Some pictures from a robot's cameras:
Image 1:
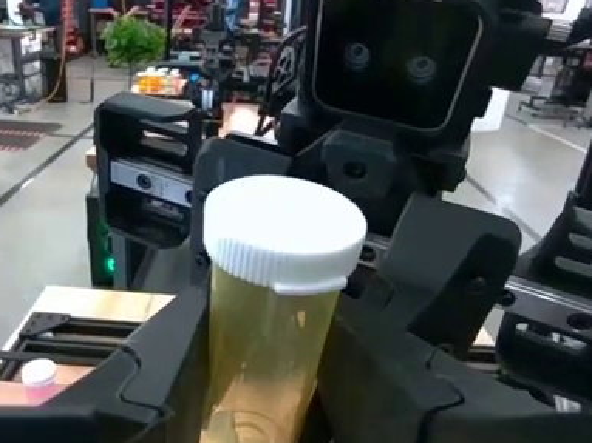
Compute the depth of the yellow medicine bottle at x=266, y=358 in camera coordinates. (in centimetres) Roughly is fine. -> Somewhere near 9 cm.
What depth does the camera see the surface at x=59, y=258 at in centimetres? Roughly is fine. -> About 245 cm.
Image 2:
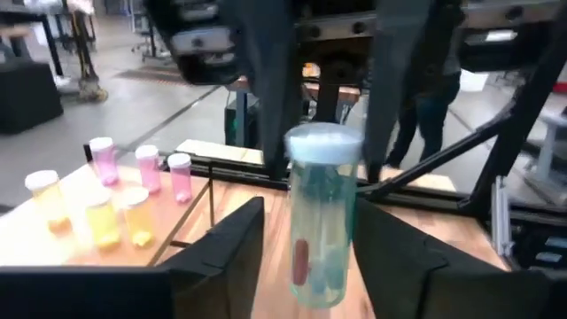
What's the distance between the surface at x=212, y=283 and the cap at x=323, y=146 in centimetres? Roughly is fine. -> About 6 cm apart.
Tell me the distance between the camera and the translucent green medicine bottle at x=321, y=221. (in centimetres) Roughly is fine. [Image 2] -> 10 cm, roughly.
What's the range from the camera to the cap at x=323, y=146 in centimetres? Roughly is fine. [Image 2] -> The camera is 9 cm from the cap at x=323, y=146.
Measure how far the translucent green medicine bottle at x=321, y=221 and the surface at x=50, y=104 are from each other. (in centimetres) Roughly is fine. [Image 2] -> Roughly 352 cm in a straight line.
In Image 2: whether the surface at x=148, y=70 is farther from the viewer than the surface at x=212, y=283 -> Yep.
